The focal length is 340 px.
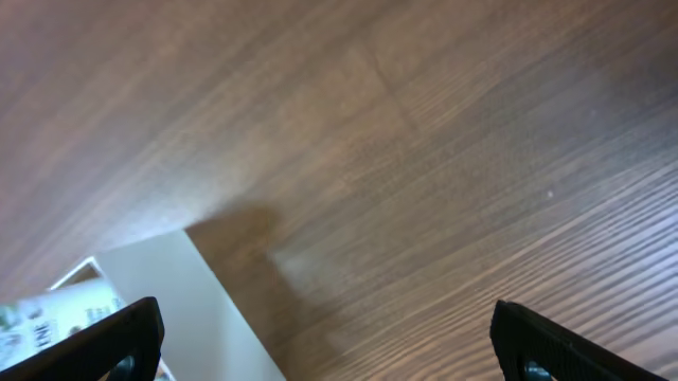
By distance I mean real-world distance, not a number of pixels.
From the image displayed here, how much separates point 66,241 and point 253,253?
21.8 cm

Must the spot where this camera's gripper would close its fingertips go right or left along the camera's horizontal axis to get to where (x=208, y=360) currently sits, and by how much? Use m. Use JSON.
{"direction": "left", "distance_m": 0.101}

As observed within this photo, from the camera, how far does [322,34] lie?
0.298 m

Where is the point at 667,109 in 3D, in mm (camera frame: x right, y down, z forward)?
(245, -59, 252)

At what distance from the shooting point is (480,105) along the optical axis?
27.7 centimetres

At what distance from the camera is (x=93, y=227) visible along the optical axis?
1.177ft

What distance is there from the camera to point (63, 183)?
0.363m

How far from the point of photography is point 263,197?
319 mm

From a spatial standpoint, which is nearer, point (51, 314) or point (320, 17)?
point (51, 314)

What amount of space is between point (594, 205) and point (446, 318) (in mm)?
148

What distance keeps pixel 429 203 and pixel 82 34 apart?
1.250 feet

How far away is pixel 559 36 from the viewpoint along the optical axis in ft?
0.862

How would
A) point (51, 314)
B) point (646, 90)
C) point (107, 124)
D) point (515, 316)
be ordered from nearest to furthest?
point (515, 316), point (51, 314), point (646, 90), point (107, 124)

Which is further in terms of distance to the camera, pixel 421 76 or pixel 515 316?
pixel 421 76

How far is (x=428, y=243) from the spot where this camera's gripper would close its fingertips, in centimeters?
21.3

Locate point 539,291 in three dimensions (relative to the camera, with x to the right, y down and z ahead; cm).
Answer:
(16.6, 8.3, 27.8)

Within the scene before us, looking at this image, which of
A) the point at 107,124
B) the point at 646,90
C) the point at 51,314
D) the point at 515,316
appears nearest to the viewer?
the point at 515,316

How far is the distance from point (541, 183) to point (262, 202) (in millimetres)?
238

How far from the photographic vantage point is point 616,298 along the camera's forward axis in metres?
0.267

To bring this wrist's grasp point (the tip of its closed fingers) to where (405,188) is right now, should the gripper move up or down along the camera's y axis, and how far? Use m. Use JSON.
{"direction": "up", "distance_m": 0.035}

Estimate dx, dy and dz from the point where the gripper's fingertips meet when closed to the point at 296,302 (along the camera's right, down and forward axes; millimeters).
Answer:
(-37, 70, 225)

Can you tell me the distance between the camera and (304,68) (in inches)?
11.94

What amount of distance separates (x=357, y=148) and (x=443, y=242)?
10.8cm

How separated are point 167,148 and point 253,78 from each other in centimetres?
11.1

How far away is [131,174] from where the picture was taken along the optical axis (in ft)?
1.132

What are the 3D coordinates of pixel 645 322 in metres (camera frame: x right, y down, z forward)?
(0.240, 0.103, 0.264)

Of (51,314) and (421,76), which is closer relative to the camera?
(51,314)
